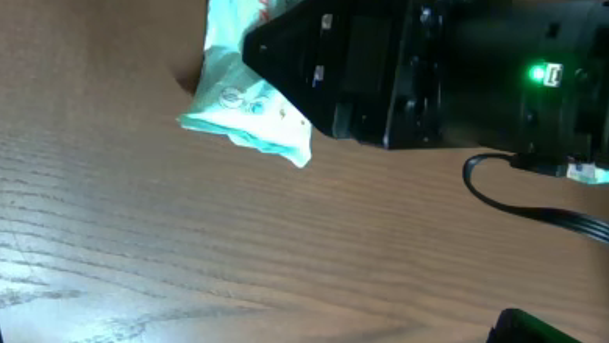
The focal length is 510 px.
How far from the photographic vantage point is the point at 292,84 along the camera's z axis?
22.3 centimetres

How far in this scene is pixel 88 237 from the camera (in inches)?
10.35

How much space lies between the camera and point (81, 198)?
0.259 m

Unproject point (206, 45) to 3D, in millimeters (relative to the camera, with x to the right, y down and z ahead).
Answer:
(-51, -65, 256)

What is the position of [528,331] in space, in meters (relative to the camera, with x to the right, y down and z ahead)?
(0.036, 0.026, 0.089)

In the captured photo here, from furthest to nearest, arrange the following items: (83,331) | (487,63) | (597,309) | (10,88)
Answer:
1. (597,309)
2. (83,331)
3. (10,88)
4. (487,63)

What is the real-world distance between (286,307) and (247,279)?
0.108ft

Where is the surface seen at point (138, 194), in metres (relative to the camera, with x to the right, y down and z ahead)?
(-0.092, 0.012, 0.270)

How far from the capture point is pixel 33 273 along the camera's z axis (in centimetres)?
25.5

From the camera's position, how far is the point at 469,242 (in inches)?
14.24

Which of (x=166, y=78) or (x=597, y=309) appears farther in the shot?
(x=597, y=309)

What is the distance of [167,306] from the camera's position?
0.287 meters

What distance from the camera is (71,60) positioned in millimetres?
245

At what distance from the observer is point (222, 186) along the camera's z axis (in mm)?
288

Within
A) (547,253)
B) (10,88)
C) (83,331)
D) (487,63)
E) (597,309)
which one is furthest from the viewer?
(597,309)

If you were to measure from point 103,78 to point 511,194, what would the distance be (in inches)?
10.97

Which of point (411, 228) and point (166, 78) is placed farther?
point (411, 228)

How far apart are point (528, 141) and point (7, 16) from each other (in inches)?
9.29

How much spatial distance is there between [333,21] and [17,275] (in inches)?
8.07

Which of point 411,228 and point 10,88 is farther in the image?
point 411,228

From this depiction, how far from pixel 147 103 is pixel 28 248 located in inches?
3.91

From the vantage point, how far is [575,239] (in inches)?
15.71

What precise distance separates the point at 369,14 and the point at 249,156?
126 millimetres
